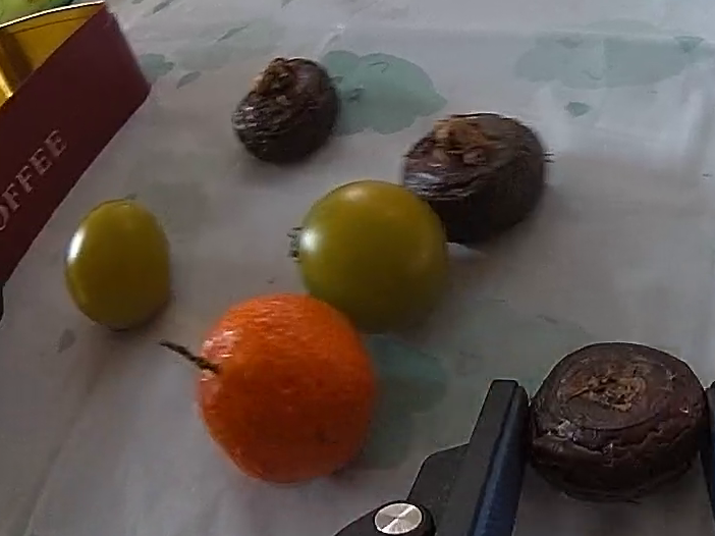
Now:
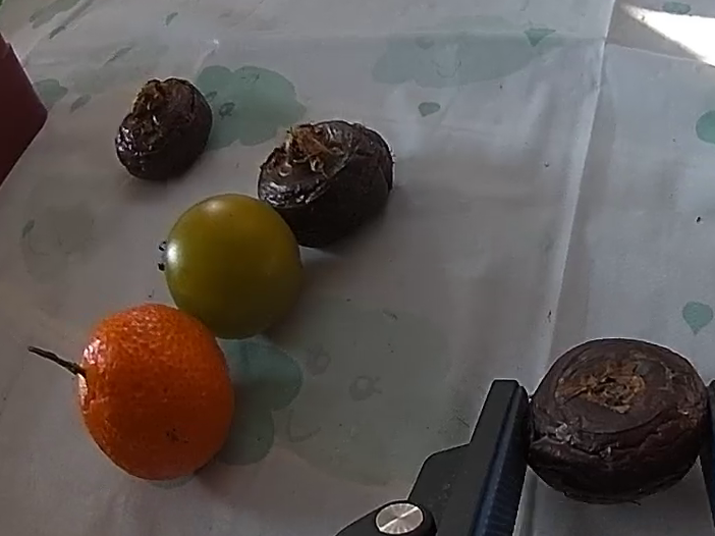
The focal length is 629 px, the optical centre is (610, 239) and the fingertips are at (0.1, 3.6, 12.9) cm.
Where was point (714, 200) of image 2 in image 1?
out of view
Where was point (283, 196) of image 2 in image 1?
[436, 187]
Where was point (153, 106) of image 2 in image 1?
[280, 85]
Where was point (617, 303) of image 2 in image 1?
out of view
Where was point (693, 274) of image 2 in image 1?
out of view
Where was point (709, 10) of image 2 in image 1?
out of view
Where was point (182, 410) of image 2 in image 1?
[334, 410]
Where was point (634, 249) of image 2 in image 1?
out of view
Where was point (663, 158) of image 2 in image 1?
out of view
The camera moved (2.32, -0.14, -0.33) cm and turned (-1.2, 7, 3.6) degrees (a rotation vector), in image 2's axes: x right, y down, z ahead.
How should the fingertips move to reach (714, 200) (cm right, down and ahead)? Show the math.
Match in image 1: out of view, so can't triangulate
Depth by eye: about 17.5 cm
Right of the camera = (x - centre x) * depth / focal length = (714 - 610) * 17.5 / 629 = 2.9 cm
Down from the camera = (y - centre y) * depth / focal length = (200 - 239) * 17.5 / 629 = -1.1 cm
Offset = (right, down, depth) - fingertips = (2.9, -1.1, 17.5) - (0.1, 3.6, 12.9) = (2.8, -4.7, 4.6) cm
Between the fingers? no
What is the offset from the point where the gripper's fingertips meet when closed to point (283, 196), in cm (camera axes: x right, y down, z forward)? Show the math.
Match in image 1: (436, 187)
Lens distortion: too large to triangulate
Depth by eye: about 14.8 cm
Right of the camera: about -8.5 cm
Down from the camera: about -1.1 cm
Offset = (right, down, depth) - fingertips = (-8.5, -1.1, 14.8) - (0.1, 3.6, 12.9) = (-8.6, -4.7, 1.9) cm
Between the fingers? no
